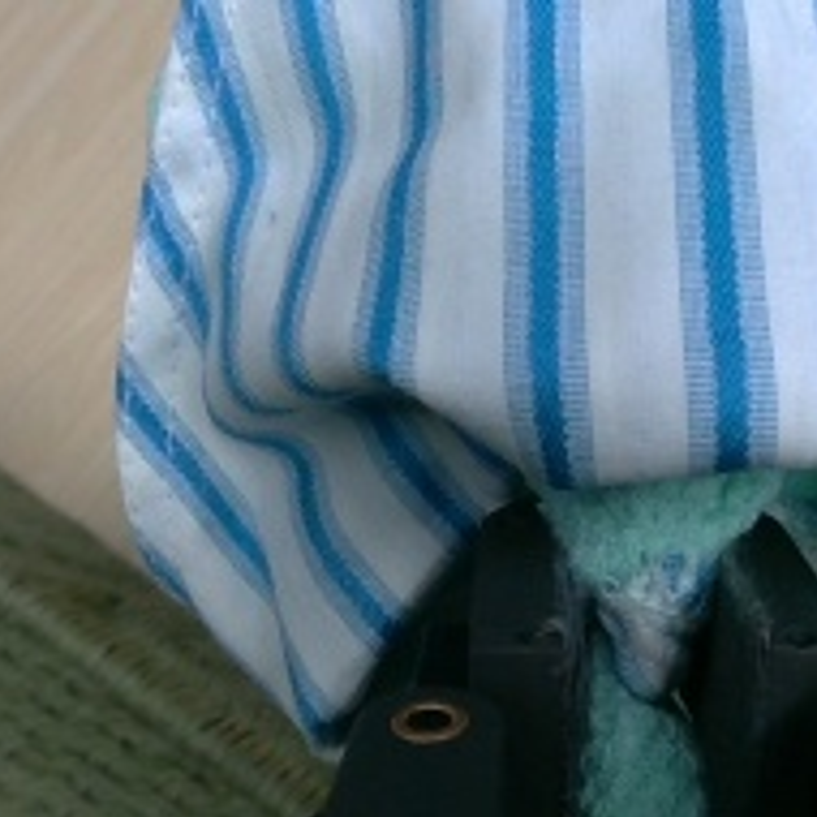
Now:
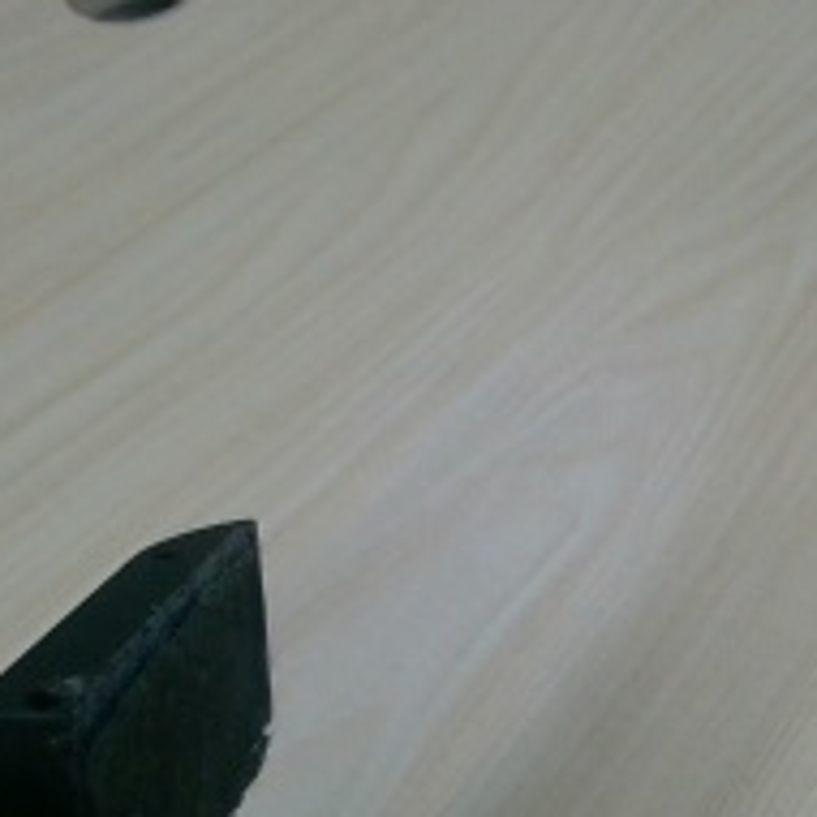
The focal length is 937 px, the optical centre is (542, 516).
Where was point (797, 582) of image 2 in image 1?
out of view
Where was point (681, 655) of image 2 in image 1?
out of view
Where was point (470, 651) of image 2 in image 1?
hidden
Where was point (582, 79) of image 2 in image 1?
out of view
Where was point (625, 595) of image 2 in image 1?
out of view
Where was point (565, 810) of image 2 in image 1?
hidden
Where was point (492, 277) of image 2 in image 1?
hidden
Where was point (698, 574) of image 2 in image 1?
out of view
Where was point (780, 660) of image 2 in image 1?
out of view
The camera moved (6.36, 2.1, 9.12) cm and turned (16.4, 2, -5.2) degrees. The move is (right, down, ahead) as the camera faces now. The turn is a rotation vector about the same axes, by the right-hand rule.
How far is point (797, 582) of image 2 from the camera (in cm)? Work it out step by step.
In image 1: out of view, so can't triangulate
Estimated depth ~ 23.9 cm
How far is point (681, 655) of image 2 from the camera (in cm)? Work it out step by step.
In image 1: out of view, so can't triangulate
Estimated depth ~ 22.8 cm
